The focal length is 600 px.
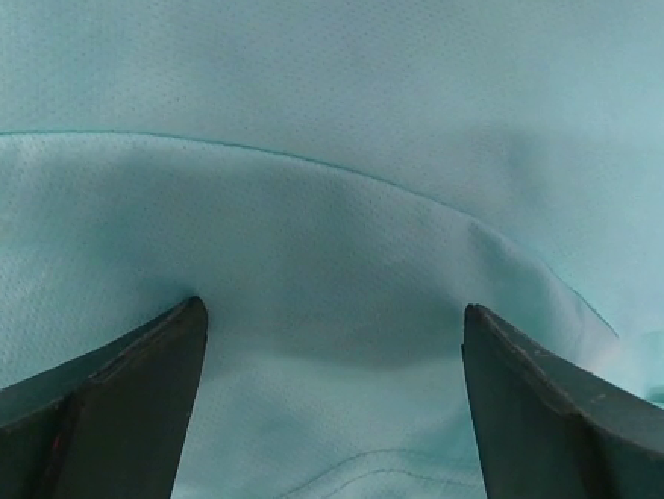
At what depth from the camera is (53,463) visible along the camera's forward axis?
0.262 ft

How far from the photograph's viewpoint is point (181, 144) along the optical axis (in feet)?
0.429

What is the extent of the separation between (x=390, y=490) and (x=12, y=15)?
15.8 centimetres

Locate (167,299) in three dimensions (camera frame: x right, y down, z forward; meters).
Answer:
(-0.040, 0.012, 0.146)

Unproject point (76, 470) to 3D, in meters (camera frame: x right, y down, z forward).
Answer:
(-0.036, 0.032, 0.086)

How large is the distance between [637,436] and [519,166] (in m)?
0.099

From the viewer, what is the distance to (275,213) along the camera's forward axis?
0.143m

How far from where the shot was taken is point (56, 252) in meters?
0.133

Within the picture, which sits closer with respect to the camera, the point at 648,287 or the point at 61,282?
the point at 61,282

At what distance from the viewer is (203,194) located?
13.6 centimetres

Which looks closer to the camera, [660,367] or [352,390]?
[352,390]

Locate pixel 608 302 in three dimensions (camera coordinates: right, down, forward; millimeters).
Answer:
(88, 17, 184)

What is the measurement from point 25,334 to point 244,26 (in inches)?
3.33

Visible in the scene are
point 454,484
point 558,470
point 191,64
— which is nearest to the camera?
point 558,470

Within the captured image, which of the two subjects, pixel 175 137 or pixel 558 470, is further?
pixel 175 137

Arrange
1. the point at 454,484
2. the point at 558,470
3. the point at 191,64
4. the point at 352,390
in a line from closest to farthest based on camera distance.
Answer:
the point at 558,470 < the point at 191,64 < the point at 352,390 < the point at 454,484

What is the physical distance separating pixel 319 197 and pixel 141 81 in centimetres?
4.7

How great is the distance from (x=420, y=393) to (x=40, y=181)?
0.117m

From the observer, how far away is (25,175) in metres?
0.123

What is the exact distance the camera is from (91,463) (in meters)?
0.091

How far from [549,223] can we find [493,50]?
0.053 metres

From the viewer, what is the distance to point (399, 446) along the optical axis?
0.599 feet

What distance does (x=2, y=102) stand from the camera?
0.387ft
